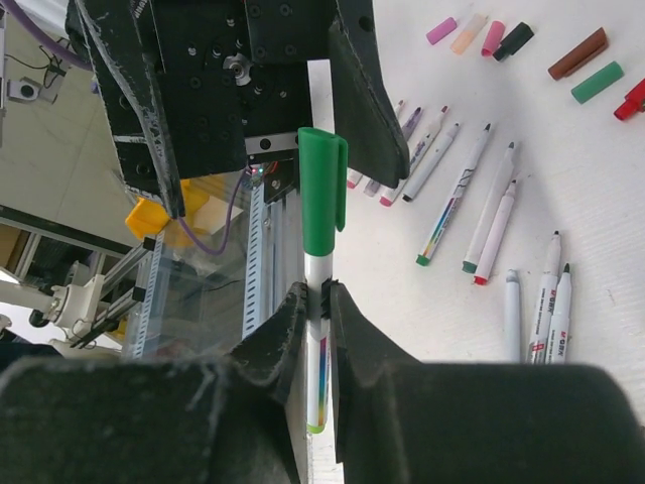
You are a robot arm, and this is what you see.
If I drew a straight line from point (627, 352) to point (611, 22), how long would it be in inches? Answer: 9.6 inches
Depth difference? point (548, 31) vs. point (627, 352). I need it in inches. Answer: 4.3 inches
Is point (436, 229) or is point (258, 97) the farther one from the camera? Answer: Point (436, 229)
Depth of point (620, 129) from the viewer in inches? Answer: 10.4 inches
